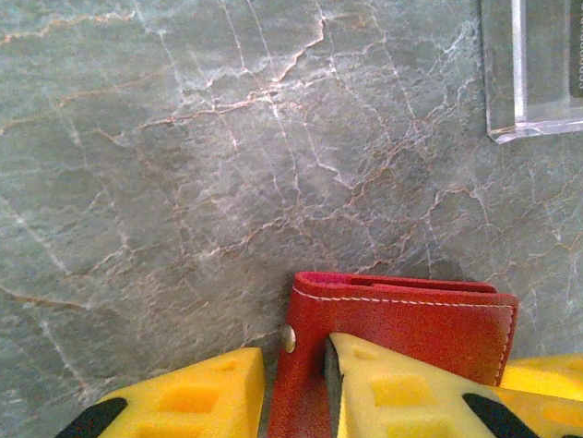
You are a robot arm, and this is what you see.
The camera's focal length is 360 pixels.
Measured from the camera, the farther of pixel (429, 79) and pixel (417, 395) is pixel (429, 79).
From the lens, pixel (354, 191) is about 9.7 cm away.
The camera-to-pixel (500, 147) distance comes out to 11.7 cm.
